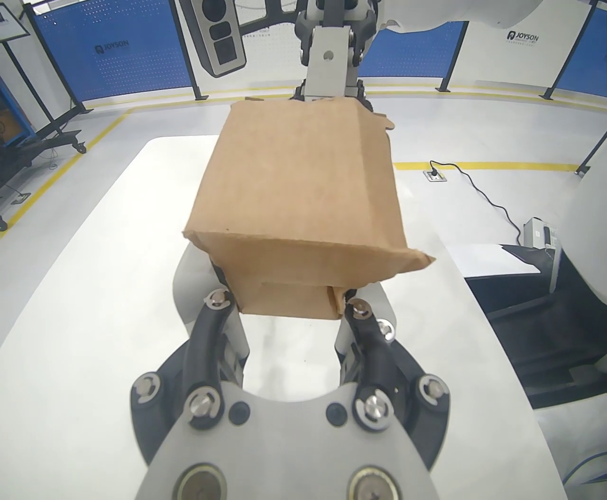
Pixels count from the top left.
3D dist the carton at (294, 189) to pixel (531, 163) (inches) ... 96.4
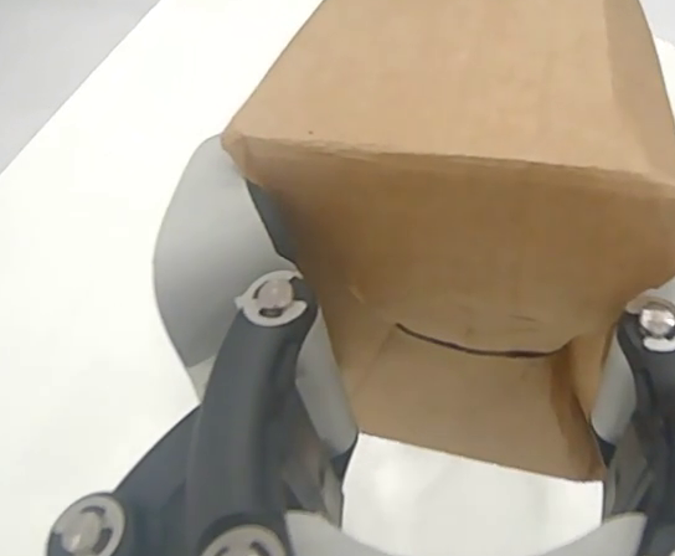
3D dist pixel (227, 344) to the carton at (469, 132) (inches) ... 1.8
